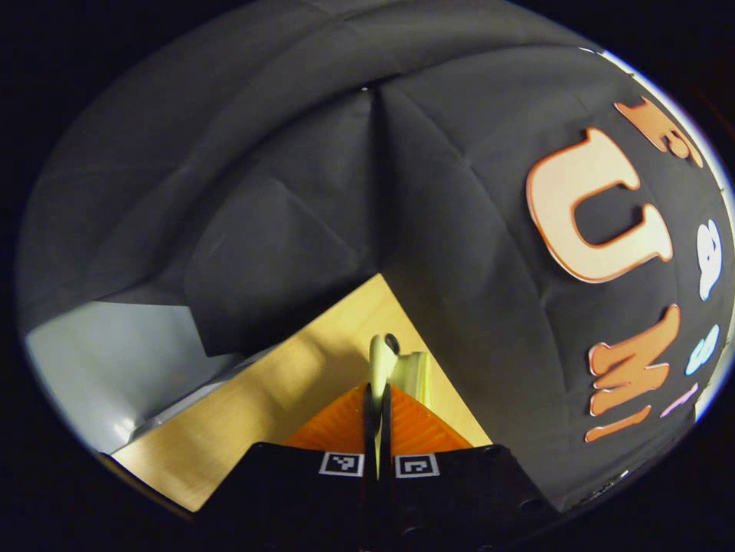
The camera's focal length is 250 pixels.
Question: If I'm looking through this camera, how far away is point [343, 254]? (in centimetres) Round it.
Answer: 65

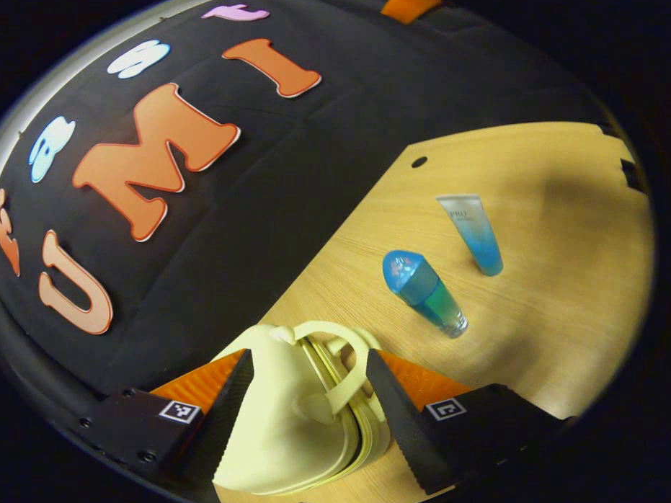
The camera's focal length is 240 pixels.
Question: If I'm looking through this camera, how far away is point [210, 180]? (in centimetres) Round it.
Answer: 50

